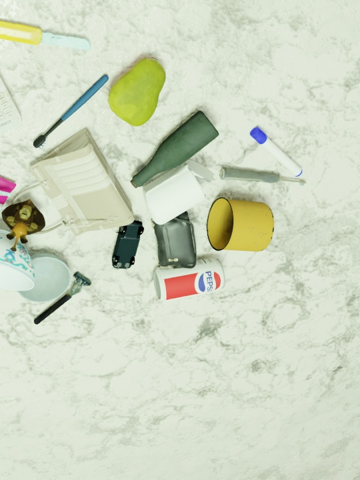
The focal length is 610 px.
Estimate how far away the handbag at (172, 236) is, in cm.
116.8
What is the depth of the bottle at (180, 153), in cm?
106.7
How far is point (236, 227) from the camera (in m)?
1.127
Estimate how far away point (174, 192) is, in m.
1.057
